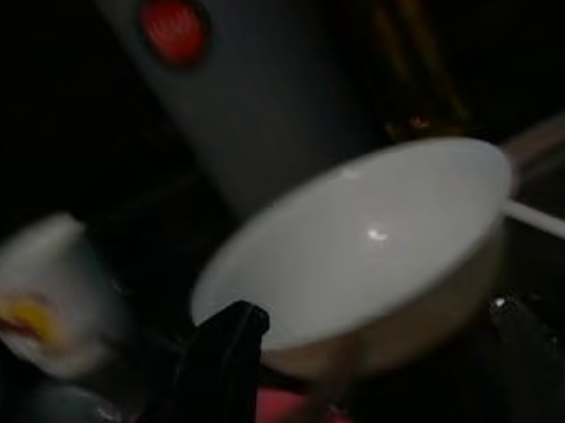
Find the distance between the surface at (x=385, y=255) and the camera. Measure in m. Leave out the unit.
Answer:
0.370
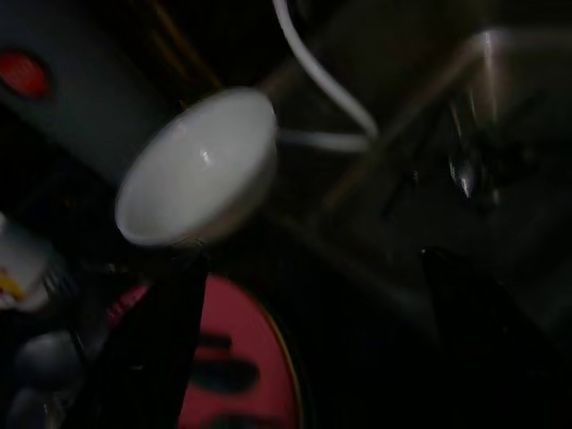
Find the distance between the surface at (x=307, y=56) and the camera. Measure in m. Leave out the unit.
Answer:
0.326
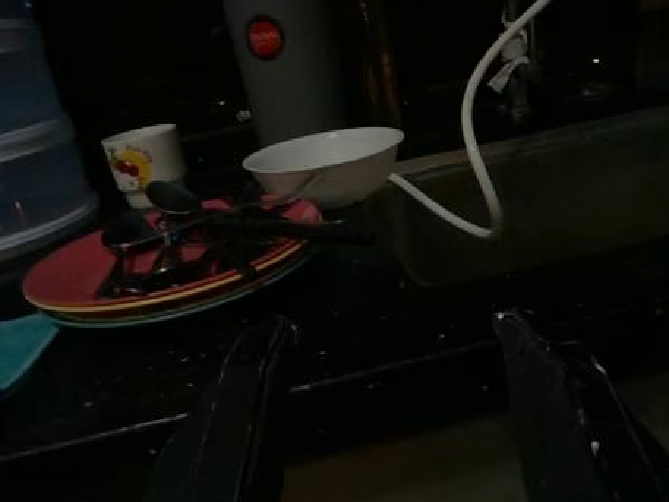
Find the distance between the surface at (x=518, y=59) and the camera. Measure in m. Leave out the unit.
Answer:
0.759
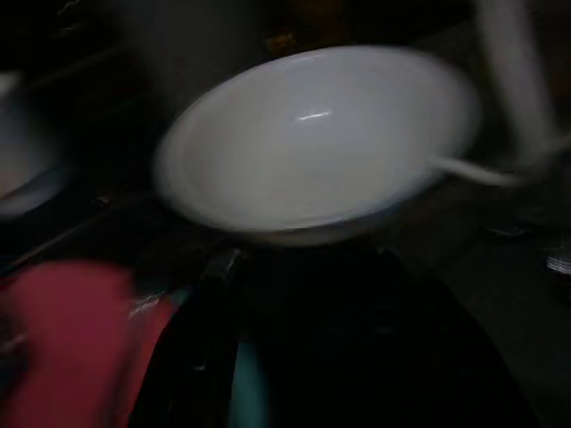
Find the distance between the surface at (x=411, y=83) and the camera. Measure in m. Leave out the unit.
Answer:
0.195
